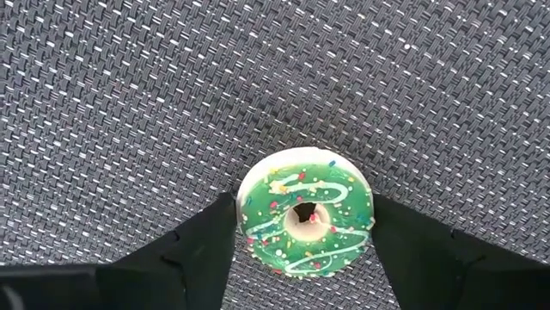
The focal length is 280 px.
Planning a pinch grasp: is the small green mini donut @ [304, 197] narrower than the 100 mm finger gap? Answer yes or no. yes
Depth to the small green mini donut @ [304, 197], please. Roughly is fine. around 0.09 m
